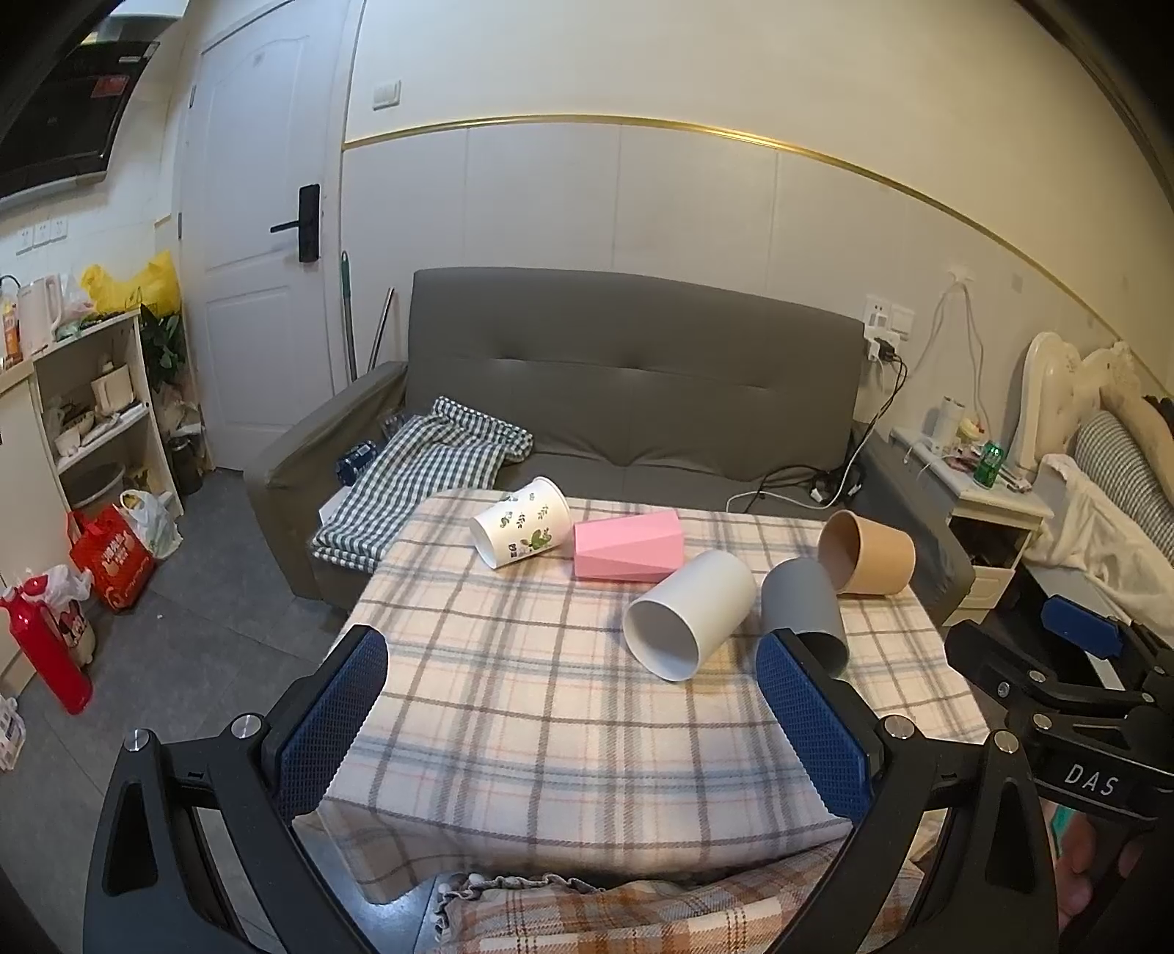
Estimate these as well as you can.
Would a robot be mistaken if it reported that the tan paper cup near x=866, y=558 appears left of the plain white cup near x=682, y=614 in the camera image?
Yes

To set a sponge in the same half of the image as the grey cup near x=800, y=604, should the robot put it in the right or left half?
Right

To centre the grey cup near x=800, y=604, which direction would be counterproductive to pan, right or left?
Left

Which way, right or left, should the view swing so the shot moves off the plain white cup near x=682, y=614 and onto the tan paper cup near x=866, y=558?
Right

